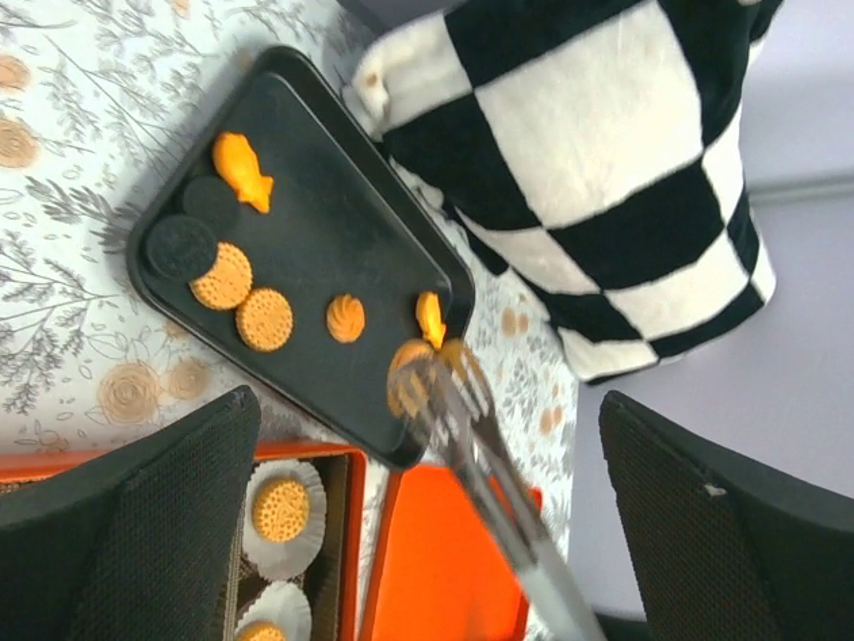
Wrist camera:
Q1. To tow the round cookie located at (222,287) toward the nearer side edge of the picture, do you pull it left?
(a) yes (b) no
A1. (a) yes

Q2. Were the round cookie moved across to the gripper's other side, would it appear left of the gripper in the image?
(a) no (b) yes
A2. (a) no

